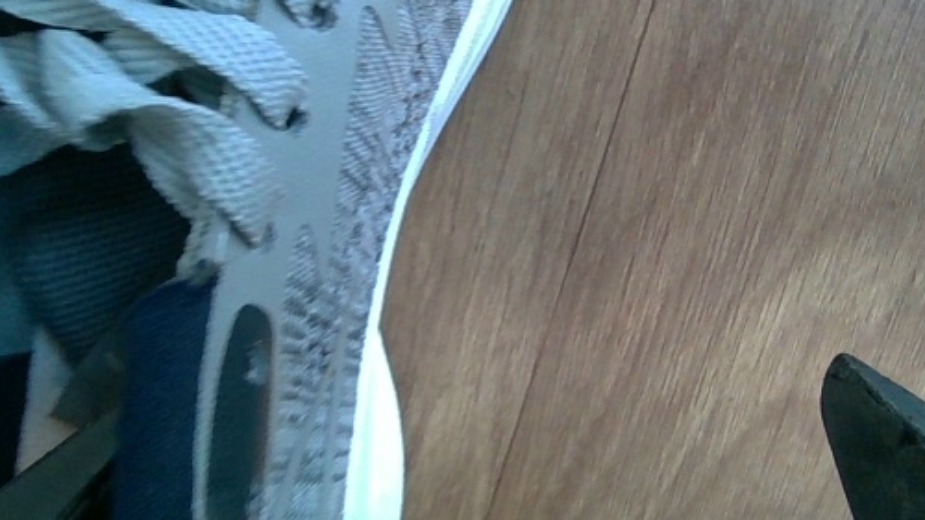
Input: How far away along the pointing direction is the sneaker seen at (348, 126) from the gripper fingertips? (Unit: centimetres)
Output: 0.8 cm.
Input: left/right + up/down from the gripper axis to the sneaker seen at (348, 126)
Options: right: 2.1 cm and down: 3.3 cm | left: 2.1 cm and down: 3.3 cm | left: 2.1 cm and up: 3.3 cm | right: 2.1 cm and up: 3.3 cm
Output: left: 2.1 cm and up: 3.3 cm
